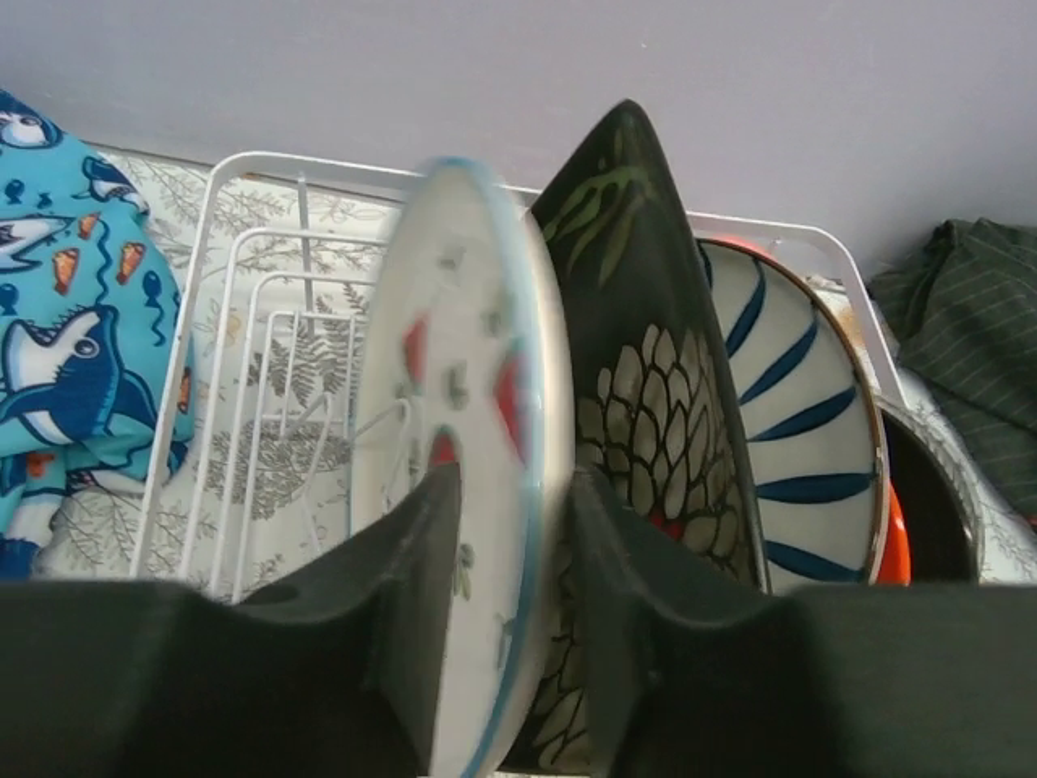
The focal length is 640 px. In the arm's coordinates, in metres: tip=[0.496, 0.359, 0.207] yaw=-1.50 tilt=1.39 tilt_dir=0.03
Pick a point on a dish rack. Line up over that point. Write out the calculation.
Dish rack: pixel (294, 303)
Where the gripper would land: (513, 477)
Error right in the picture ≈ -0.093 m
Error up in the picture ≈ 0.170 m
Picture right, in the arm's axes = (cos(yaw), sin(yaw)) = (cos(-1.50), sin(-1.50)) = (0.071, -0.997)
Picture up, in the arm's axes = (-sin(yaw), cos(yaw)) = (0.997, 0.071)
Move = error right × picture right + error up × picture up = -0.093 × (0.071, -0.997) + 0.170 × (0.997, 0.071) = (0.163, 0.105) m
Goal = tip + move = (0.496, 0.359) + (0.163, 0.105) = (0.659, 0.464) m
Distance to move = √(0.163² + 0.105²) = 0.194 m
Lined up before the move (within 0.02 m)? 0.194 ≥ 0.02, so no
